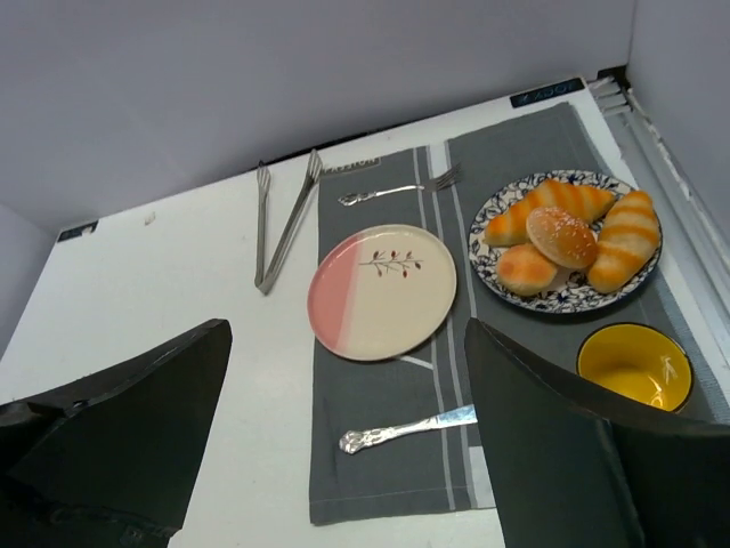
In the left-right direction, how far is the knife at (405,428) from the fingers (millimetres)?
Right by 50 millimetres.

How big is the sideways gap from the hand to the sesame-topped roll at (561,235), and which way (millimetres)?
Right by 214 millimetres.

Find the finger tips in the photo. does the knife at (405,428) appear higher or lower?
Lower.

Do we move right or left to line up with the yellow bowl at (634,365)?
Right.

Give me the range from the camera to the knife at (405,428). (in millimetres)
497 millimetres.

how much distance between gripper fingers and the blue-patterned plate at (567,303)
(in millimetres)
422 millimetres.

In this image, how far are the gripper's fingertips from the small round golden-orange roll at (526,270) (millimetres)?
401 millimetres.

